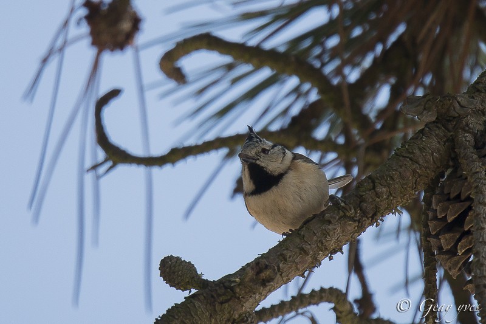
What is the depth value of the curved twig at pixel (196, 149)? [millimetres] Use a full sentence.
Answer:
Measured from the camera, the curved twig at pixel (196, 149) is 654 millimeters away.
